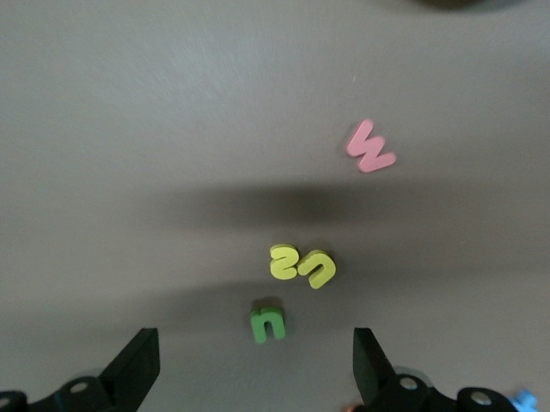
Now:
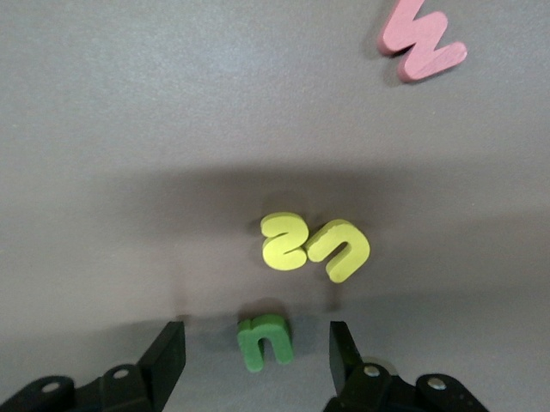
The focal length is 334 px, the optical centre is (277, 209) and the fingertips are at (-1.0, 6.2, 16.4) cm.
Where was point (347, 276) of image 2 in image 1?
[321, 285]
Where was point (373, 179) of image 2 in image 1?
[340, 225]
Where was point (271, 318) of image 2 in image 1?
[273, 308]
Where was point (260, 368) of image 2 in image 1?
[264, 342]
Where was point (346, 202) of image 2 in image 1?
[323, 239]
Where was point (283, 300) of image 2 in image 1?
[281, 297]
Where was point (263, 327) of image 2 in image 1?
[267, 314]
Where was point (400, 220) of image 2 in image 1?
[355, 252]
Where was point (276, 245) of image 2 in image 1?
[278, 264]
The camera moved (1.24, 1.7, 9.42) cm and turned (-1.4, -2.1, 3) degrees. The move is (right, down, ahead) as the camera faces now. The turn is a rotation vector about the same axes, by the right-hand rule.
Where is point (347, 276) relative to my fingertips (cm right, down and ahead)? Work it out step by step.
Same point in image 1: (321, 285)
Lens distortion: small
Without the rotation = (321, 285) rotated by (1.4, 2.1, -3) degrees = (337, 274)
Shift in x = 337 - 347 = -10 px
Pixels from centre = 337 - 277 = 60 px
Depth = (focal length · move right - pixels from centre · move ahead) / shift = (334 · 1.24 - 60 · 9.42) / (-10) = (414.16 - 565.2) / (-10) = -151.04 / (-10) = 15.1 cm
Right of the camera = (x - centre x) · depth / focal length = (347 - 277) · 15.1 / 334 = 3.2 cm
Down from the camera = (y - centre y) · depth / focal length = (276 - 209) · 15.1 / 334 = 3.0 cm
From the fingertips = (right, down, depth) - fingertips = (3.2, 3.0, 15.1) - (-1.0, 6.2, 16.4) = (4.2, -3.2, -1.3) cm
If I closed now, would that point be between the fingertips? no
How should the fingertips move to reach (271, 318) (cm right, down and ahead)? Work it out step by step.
Same point in image 1: (273, 308)
Lens distortion: small
Without the rotation = (273, 308) rotated by (1.4, 2.1, -3) degrees = (290, 299)
Shift in x = 290 - 271 = 19 px
Pixels from centre = 290 - 277 = 13 px
Depth = (focal length · move right - pixels from centre · move ahead) / shift = (334 · 1.24 - 13 · 9.42) / 19 = (414.16 - 122.46) / 19 = 291.7 / 19 = 15.4 cm
Right of the camera = (x - centre x) · depth / focal length = (271 - 277) · 15.4 / 334 = -0.3 cm
Down from the camera = (y - centre y) · depth / focal length = (318 - 209) · 15.4 / 334 = 5.0 cm
From the fingertips = (right, down, depth) - fingertips = (-0.3, 5.0, 15.4) - (-1.0, 6.2, 16.4) = (0.7, -1.2, -1.0) cm
If I closed now, would that point be between the fingertips? maybe
